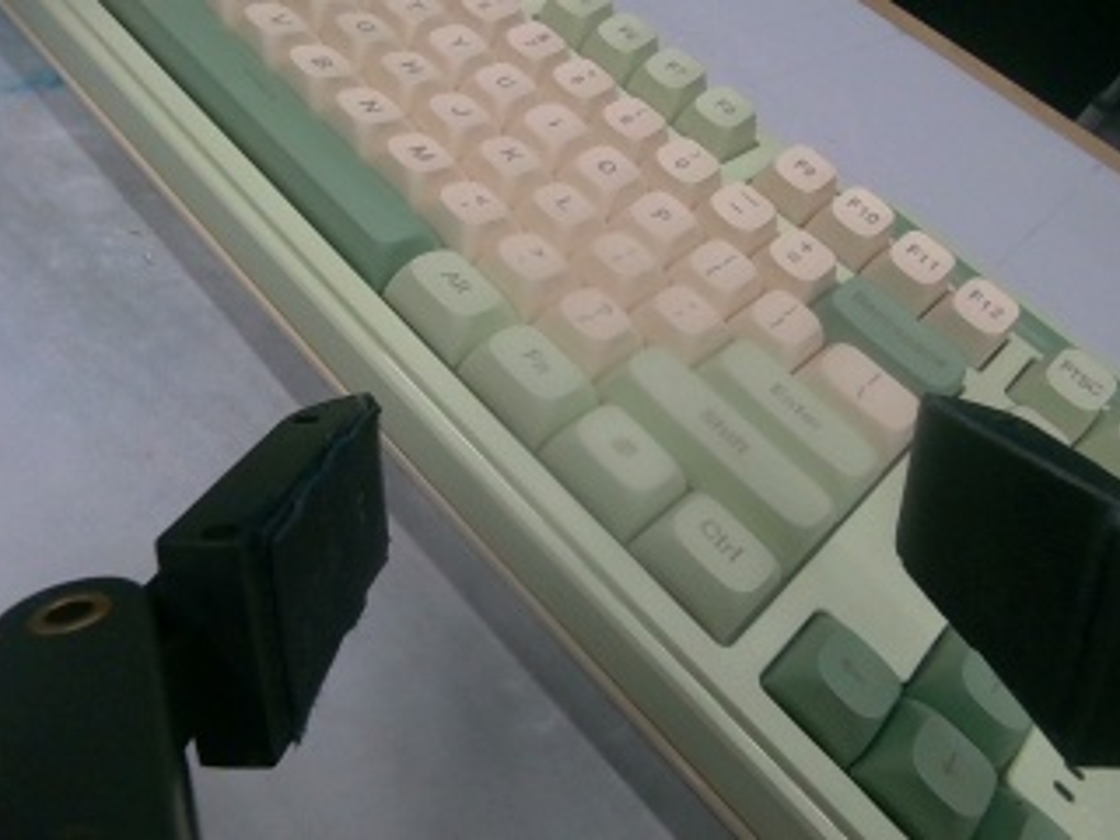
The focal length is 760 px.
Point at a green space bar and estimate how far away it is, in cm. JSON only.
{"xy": [355, 208], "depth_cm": 15.5}
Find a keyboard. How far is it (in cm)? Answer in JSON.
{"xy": [642, 316], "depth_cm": 16.0}
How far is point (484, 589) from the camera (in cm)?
14.4
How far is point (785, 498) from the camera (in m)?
0.14
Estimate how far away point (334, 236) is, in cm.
15.7
